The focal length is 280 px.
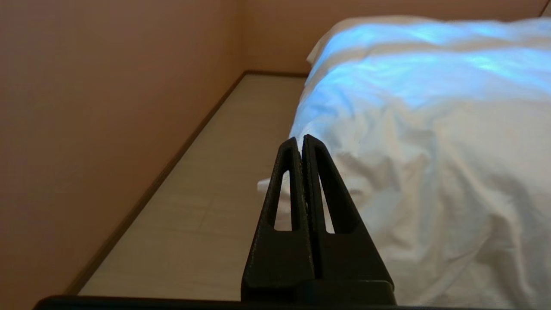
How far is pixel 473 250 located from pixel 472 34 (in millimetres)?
1317

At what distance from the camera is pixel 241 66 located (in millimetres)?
2562

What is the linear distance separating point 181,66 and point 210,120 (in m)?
0.462

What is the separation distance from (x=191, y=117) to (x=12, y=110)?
97.0 cm

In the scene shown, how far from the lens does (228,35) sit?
2138 mm

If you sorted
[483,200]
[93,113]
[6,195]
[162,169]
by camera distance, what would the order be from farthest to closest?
[162,169] → [93,113] → [6,195] → [483,200]

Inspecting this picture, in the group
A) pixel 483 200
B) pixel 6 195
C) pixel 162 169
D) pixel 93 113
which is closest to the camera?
pixel 483 200

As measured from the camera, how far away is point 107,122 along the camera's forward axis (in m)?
0.941

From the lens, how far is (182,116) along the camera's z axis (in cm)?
148.1

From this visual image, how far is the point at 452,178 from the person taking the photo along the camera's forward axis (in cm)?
43.0

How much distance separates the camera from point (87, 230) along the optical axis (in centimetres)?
88.3

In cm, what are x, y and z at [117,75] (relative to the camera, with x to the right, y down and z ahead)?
(-55.5, -28.4, 96.9)

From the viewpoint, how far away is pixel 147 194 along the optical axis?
1179mm

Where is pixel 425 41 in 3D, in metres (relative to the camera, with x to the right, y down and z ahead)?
(0.613, -0.479, 1.157)

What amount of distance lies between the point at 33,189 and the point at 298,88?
1906 millimetres

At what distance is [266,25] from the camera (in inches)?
101.13

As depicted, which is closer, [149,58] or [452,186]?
[452,186]

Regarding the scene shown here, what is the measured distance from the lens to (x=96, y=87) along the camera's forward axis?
0.881 meters

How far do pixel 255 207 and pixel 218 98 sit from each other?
1.112m

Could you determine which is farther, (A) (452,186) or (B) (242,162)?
(B) (242,162)

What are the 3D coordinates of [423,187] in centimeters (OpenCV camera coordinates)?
(23.0, 4.7, 43.9)

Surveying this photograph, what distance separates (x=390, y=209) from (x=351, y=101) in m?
0.242

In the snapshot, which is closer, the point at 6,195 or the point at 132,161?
the point at 6,195
